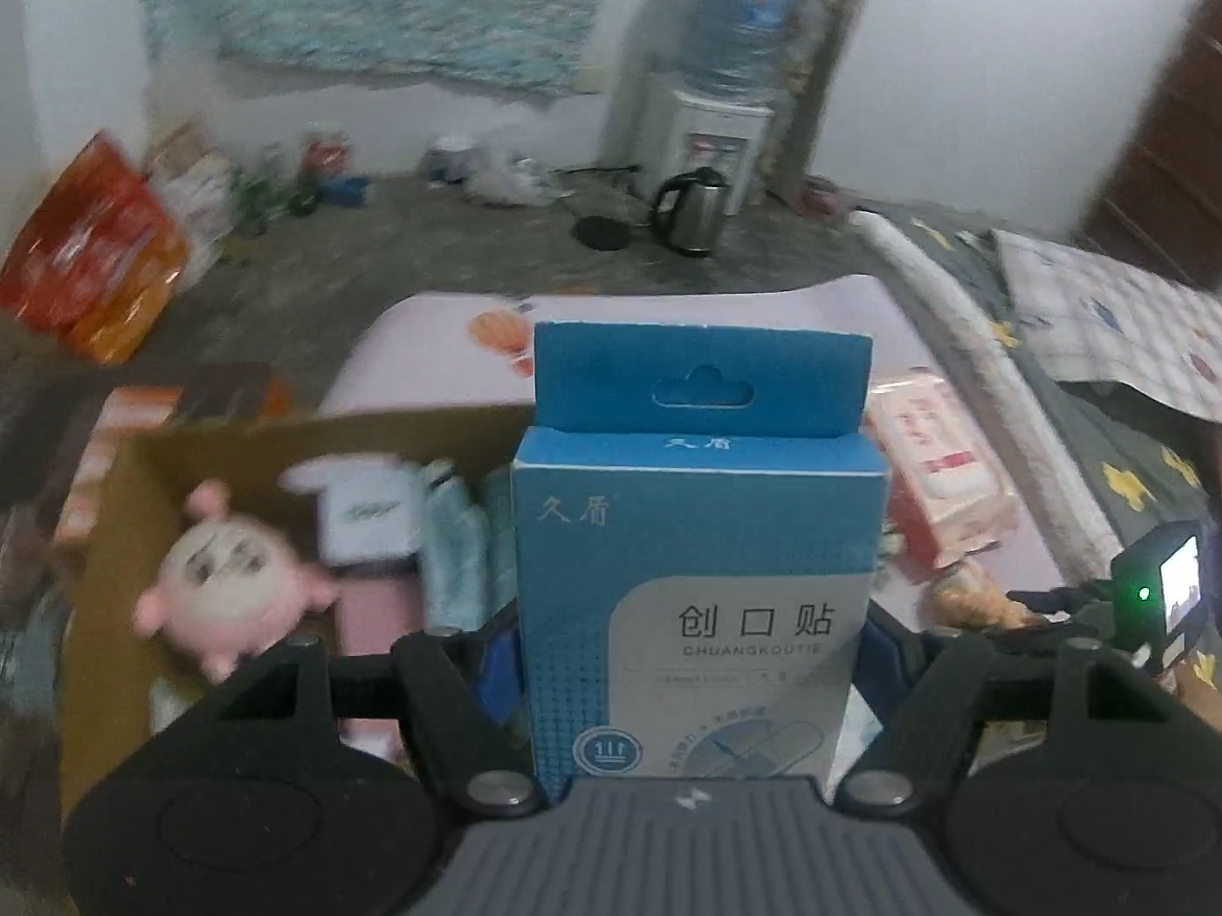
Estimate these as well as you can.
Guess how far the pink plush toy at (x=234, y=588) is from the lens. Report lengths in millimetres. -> ~284 millimetres.
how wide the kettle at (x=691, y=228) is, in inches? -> ~7.5 inches.
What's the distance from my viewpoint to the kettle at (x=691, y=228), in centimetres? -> ~156.1 centimetres.
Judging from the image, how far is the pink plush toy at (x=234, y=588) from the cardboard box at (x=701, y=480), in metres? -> ~0.321 metres.
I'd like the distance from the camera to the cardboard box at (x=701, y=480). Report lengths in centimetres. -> ~10.4 centimetres.
